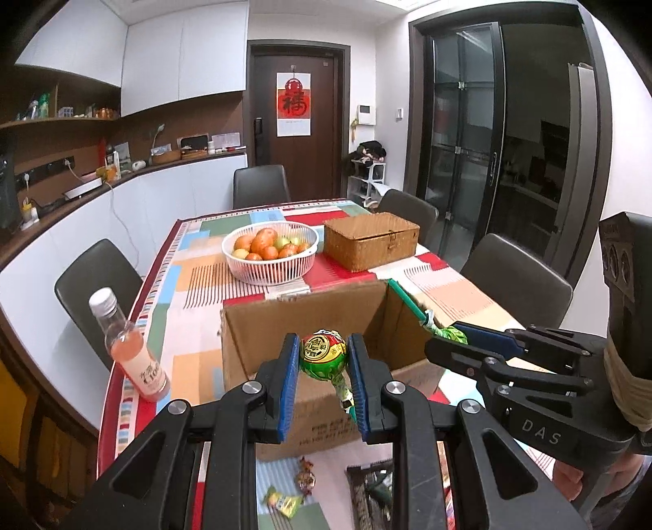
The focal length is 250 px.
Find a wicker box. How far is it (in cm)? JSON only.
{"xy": [371, 241], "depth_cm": 61.4}
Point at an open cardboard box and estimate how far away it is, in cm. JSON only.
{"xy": [261, 326], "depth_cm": 31.2}
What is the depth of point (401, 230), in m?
0.66
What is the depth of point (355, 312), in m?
0.35
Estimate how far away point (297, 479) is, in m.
0.23
